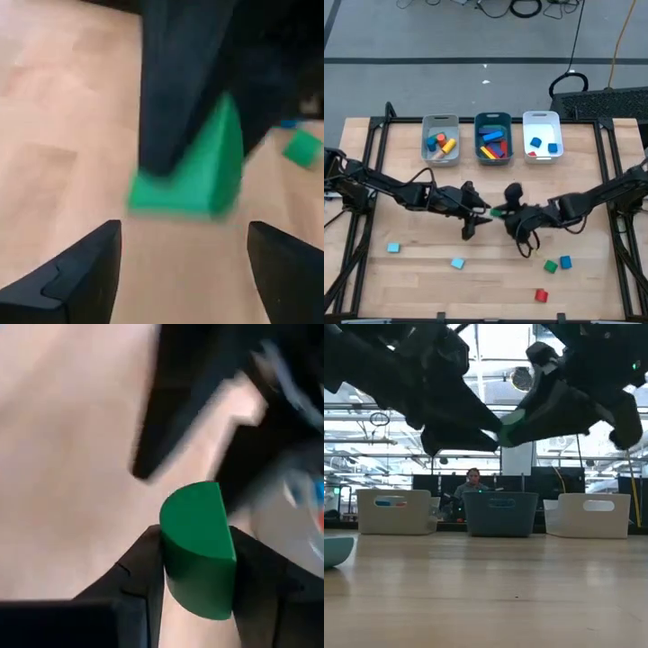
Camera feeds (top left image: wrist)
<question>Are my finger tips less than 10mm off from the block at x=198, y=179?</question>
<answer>Nope</answer>
